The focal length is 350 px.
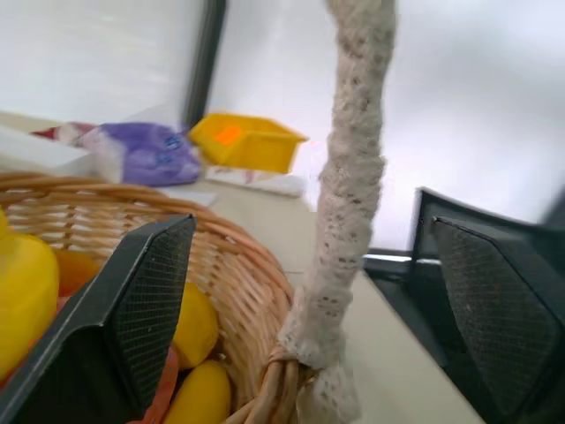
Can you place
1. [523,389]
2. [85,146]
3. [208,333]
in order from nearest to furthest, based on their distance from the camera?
[523,389]
[208,333]
[85,146]

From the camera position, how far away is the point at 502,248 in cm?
7.2

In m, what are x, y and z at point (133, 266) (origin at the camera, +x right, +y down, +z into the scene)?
(-0.027, 0.010, 0.065)

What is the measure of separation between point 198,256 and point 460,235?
181mm

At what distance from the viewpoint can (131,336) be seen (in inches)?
2.44

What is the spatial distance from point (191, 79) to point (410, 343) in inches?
30.02

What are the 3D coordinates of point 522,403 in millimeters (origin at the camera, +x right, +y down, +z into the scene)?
(46, 36, 64)

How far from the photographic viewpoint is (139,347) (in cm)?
6.5

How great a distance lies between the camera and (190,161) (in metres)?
0.530

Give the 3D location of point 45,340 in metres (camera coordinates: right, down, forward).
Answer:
(-0.037, 0.020, 0.054)

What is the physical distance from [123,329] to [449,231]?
81mm

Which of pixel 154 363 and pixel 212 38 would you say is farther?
pixel 212 38

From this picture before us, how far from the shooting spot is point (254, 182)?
22.65 inches

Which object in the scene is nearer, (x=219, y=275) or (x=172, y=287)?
(x=172, y=287)

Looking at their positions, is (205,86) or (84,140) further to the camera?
(205,86)

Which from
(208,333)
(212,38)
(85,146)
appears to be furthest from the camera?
(212,38)

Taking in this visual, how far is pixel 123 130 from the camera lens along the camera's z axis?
459mm

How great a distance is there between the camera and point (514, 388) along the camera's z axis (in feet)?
0.217

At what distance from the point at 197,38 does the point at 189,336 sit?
0.792m

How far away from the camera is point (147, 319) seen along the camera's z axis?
0.225ft

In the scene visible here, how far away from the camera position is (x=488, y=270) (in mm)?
74
